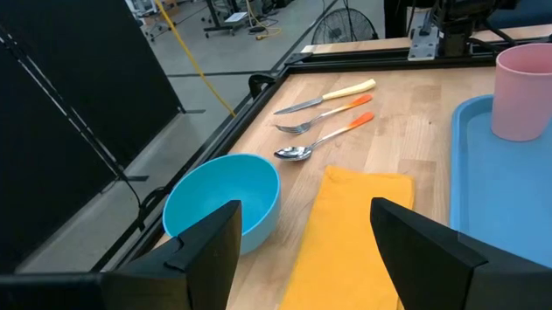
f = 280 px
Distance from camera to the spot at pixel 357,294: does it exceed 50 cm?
No.

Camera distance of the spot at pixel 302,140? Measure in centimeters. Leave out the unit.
51.2

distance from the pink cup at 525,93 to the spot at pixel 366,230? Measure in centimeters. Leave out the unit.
25.2

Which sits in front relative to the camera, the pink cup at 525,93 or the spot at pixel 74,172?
pink cup at 525,93

